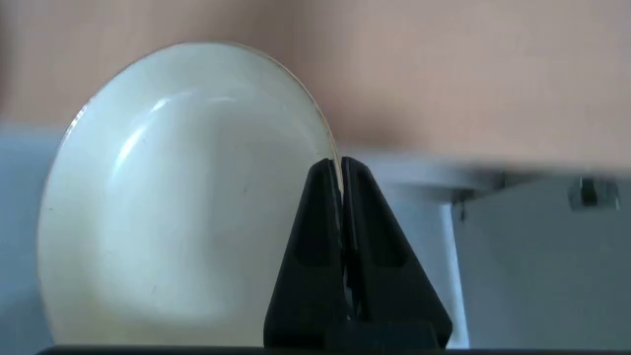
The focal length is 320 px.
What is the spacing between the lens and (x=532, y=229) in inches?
15.75

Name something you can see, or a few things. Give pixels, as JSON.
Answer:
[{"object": "dish", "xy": [187, 197]}]
